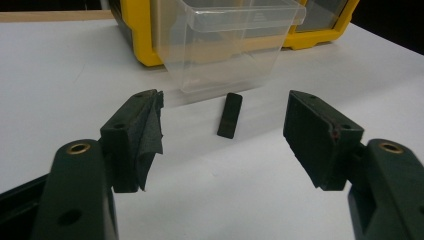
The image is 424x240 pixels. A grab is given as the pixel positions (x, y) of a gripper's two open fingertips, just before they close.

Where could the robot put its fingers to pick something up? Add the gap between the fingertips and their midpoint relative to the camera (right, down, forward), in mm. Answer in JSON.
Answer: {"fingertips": [[212, 110], [248, 119]], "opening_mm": 40, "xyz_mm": [19, -5, 229]}

